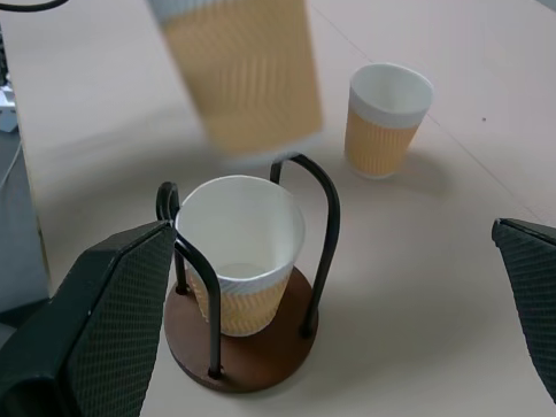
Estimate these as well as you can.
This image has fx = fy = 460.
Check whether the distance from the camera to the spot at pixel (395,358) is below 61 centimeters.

Yes.

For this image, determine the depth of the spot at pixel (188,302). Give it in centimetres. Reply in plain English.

The spot at pixel (188,302) sits about 31.6 centimeters away.

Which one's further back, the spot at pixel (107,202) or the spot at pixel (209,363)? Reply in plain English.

The spot at pixel (107,202) is deeper.

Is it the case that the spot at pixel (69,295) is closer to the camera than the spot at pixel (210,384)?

Yes.

